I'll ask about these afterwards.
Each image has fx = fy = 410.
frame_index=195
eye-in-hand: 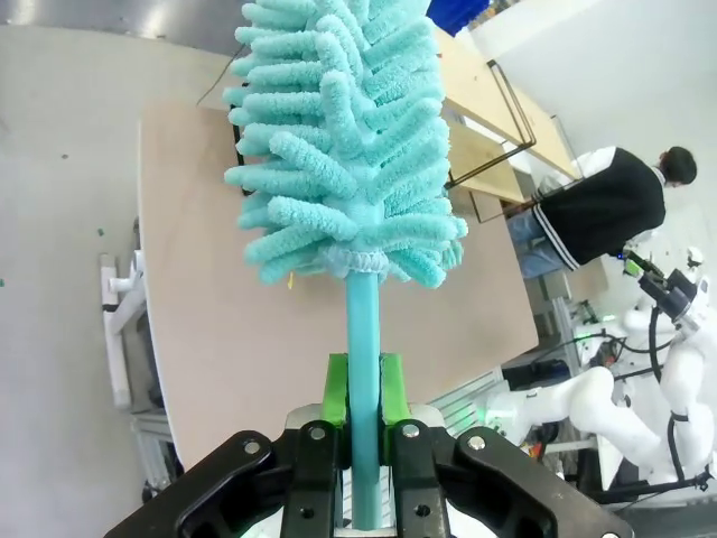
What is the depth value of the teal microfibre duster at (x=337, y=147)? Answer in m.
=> That's 0.11m.
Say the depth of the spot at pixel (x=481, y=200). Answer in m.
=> I'd say 1.29m.
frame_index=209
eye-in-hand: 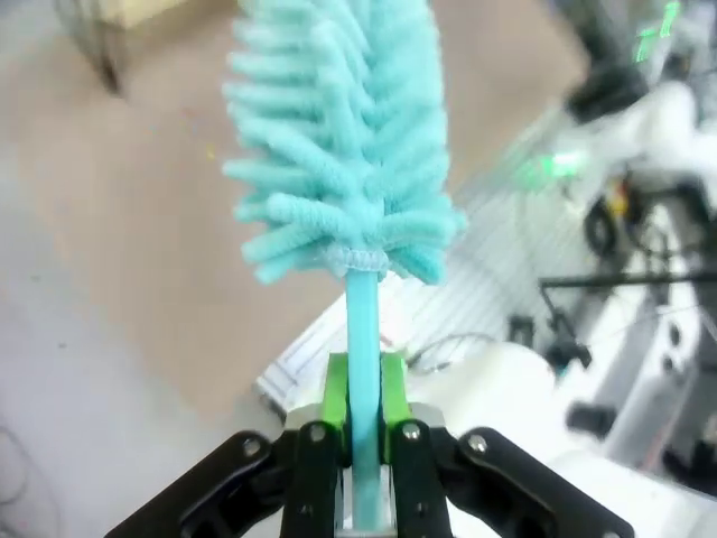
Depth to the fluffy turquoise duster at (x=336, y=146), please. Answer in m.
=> Somewhere near 0.11m.
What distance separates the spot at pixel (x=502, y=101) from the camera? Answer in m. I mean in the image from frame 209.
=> Somewhere near 0.72m.
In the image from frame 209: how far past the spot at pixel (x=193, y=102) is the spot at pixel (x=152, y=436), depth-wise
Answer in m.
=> Approximately 0.52m.
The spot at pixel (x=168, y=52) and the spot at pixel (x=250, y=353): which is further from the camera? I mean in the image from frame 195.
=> The spot at pixel (x=168, y=52), by depth.
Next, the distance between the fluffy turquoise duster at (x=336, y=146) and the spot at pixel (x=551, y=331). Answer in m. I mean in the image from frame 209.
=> Close to 0.97m.
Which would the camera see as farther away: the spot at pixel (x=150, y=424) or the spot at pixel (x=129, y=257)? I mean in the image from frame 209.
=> The spot at pixel (x=150, y=424), I'd say.
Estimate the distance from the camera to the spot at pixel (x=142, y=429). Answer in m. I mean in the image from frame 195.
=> I'd estimate 1.06m.
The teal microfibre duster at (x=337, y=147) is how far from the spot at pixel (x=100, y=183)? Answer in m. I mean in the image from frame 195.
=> I get 1.55m.
